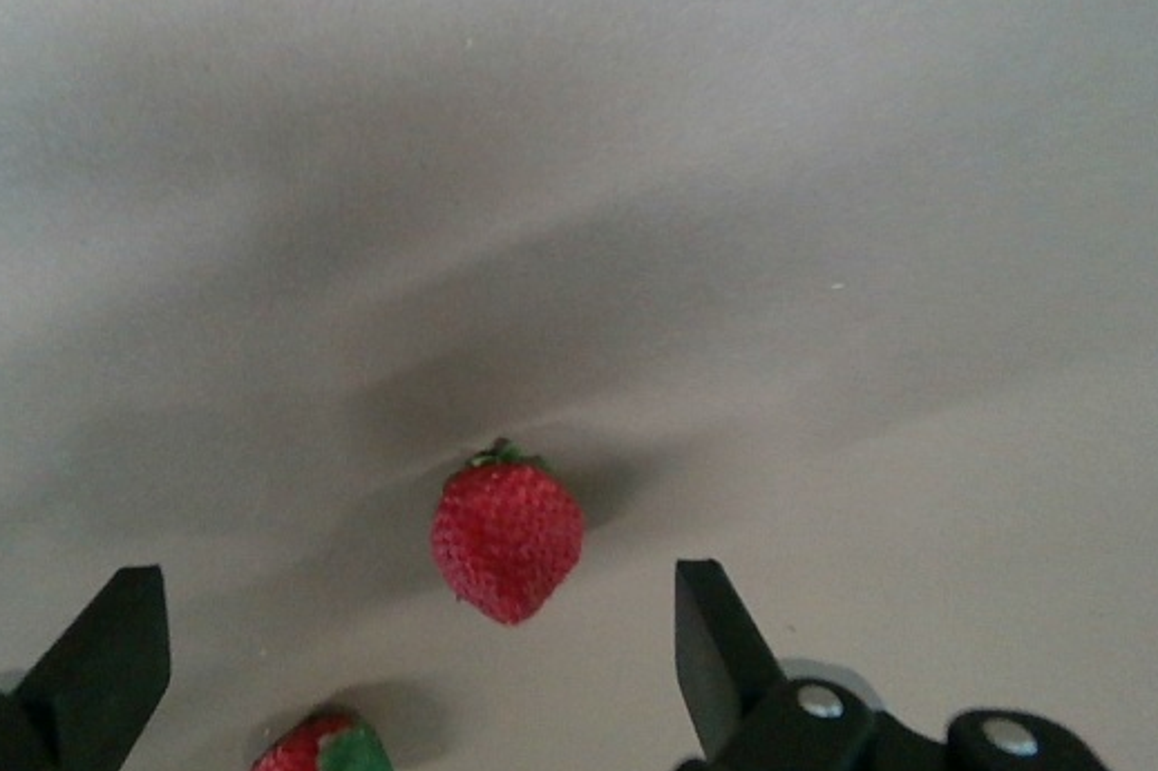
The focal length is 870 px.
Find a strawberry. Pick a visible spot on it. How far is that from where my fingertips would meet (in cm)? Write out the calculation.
Where the fingertips would meet: at (422, 577), depth ≈ 16.4 cm
Strawberry: at (506, 537), depth ≈ 18.5 cm
Ahead = object depth − fingertip depth = 18.5 − 16.4 = 2.1 cm
Right of the fingertips ≈ 1.7 cm
Down from the fingertips ≈ -0.1 cm
Distance = √(ahead² + right² + down²) = √(2.1² + 1.7² + (-0.1)²) = 2.7 cm
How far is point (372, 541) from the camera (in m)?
0.21
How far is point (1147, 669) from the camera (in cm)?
23.3
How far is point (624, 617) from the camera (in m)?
0.22
